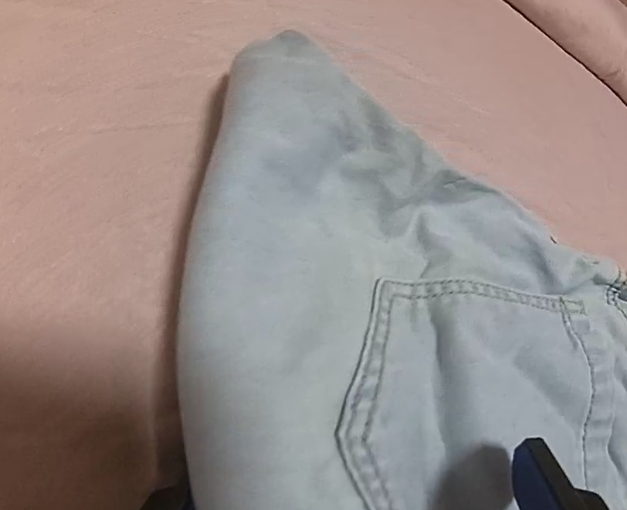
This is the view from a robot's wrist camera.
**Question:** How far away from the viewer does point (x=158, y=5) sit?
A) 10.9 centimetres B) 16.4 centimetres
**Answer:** B)

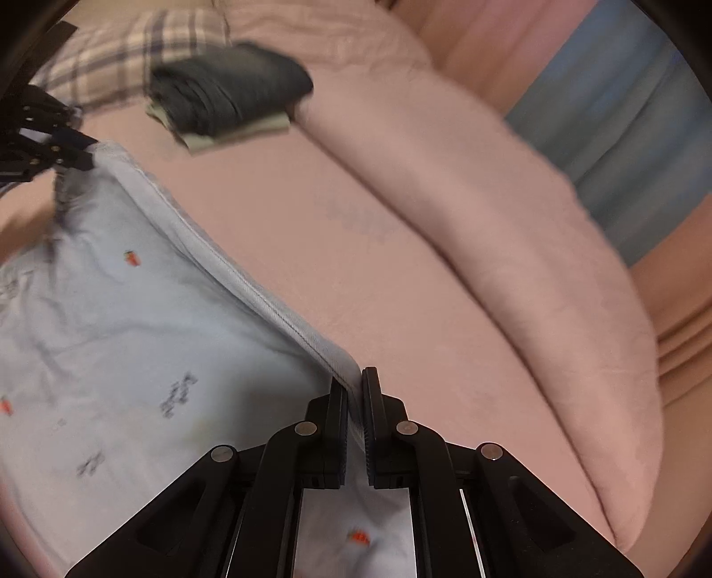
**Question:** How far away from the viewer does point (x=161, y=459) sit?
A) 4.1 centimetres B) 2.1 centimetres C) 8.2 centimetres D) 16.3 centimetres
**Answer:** C)

